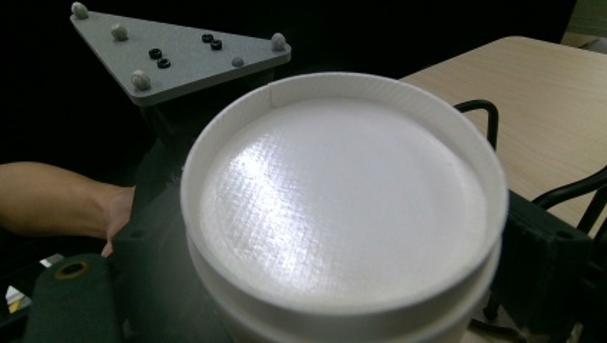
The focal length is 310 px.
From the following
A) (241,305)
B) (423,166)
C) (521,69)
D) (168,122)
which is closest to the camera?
(241,305)

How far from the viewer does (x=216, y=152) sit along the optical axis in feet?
0.26

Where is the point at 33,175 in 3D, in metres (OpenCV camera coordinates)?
(-0.257, 0.004, 0.295)

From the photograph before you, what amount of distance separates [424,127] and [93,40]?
12.3 centimetres

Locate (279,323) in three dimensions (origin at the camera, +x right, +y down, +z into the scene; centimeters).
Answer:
(-0.4, 2.7, 5.5)

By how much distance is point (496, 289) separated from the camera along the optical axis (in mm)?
82

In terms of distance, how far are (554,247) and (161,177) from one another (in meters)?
0.14

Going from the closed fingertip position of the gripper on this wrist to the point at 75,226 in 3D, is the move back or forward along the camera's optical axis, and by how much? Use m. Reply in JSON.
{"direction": "forward", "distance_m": 0.164}

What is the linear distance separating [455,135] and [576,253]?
3.6 cm

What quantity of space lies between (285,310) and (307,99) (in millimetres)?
63

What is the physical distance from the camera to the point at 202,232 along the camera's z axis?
0.217 ft

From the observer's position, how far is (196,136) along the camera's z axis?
0.12 m

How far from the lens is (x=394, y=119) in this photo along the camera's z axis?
3.55 inches

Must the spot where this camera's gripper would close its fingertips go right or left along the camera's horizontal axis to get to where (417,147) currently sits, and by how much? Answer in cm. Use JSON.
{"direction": "right", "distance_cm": 2.2}

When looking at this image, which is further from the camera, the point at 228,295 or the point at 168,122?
the point at 168,122

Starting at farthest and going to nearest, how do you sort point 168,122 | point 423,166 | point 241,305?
1. point 168,122
2. point 423,166
3. point 241,305

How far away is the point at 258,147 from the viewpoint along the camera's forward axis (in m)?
0.08

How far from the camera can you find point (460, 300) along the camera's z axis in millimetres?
59

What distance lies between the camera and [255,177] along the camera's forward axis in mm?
78

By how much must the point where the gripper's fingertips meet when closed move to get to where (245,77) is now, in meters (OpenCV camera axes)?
(-0.031, -0.043, 0.010)

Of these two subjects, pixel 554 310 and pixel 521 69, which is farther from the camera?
pixel 521 69

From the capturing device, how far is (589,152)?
0.31 metres

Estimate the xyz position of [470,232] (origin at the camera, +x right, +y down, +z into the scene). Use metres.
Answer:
(0.036, 0.013, 0.066)

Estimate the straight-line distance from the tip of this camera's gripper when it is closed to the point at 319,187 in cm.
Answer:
3.7

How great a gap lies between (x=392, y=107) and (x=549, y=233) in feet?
0.16

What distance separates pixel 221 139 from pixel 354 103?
0.04 metres

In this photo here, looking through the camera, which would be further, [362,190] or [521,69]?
[521,69]
